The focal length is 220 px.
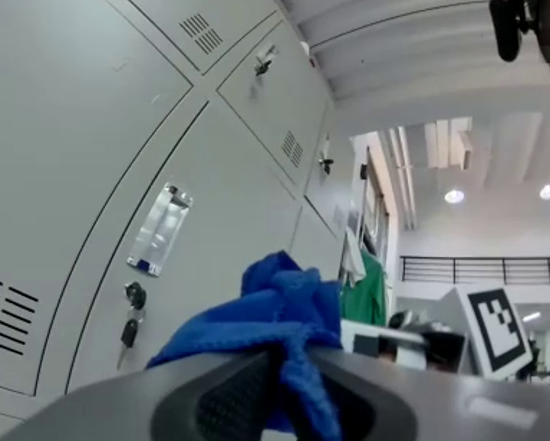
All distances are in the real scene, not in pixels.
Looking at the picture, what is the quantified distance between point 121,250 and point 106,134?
0.435 feet

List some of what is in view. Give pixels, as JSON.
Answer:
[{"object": "cloth", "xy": [273, 305]}]

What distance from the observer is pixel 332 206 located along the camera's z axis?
669 mm

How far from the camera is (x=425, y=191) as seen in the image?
5015 millimetres

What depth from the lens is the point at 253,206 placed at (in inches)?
15.08

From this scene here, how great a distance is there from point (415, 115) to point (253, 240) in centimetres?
163.6

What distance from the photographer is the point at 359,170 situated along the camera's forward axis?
8.438 feet

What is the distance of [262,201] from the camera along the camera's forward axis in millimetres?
401

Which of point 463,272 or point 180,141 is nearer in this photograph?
point 180,141

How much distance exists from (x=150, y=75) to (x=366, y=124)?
169.6cm

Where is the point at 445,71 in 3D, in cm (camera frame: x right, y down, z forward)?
(121.3, -108.0, 115.4)

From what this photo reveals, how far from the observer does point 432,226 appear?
5.257m

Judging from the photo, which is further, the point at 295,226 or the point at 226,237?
the point at 295,226

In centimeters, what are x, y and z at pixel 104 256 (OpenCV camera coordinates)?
(-18.2, 3.6, 19.2)

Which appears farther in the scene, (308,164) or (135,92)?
(308,164)

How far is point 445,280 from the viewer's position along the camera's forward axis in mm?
4749

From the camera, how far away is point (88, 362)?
0.157 metres

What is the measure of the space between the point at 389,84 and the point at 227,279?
187.1cm
